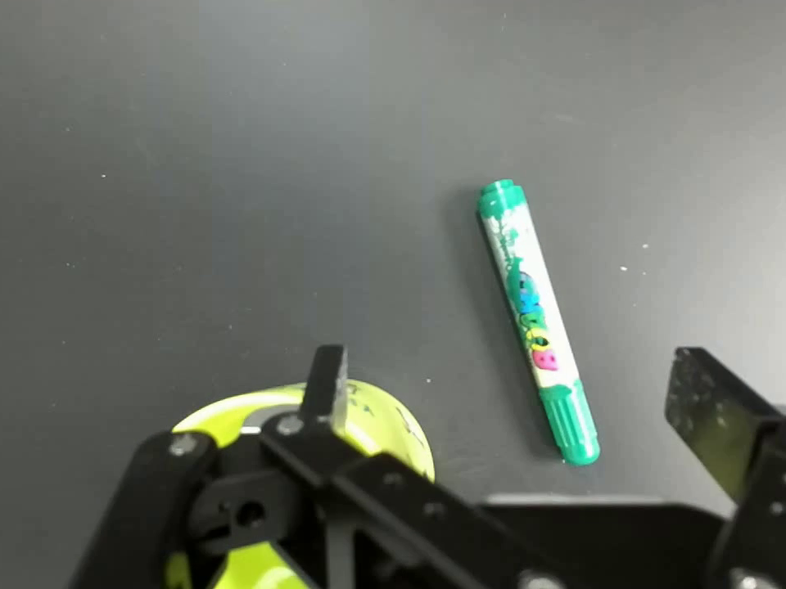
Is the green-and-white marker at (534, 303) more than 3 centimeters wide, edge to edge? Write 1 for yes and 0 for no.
0
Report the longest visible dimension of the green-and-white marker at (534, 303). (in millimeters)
About 121 millimeters, I think.
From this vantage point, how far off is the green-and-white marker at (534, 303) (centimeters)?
It's roughly 24.4 centimeters from the lens.
